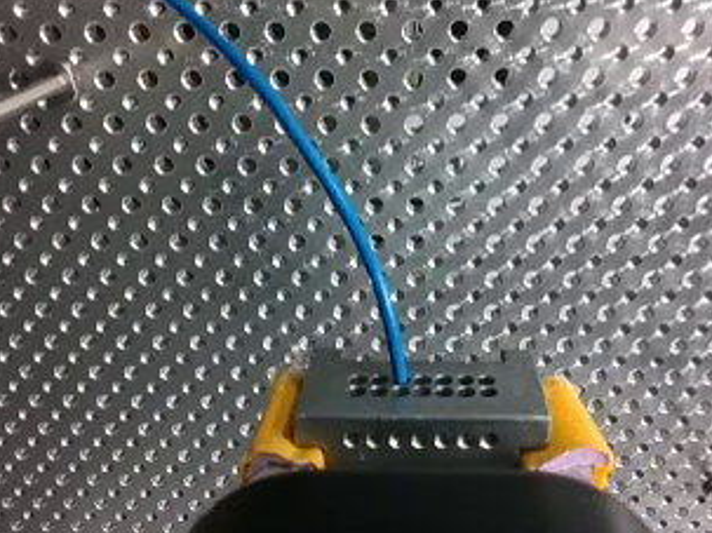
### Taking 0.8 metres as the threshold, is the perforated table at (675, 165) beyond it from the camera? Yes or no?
No.

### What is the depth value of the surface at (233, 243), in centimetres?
36.6 centimetres.

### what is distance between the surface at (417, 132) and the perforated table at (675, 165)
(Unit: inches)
4.8 inches.

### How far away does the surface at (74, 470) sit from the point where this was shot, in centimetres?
44.8 centimetres.

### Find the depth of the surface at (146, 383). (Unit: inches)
16.2 inches.

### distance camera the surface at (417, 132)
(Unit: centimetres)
33.1 centimetres.

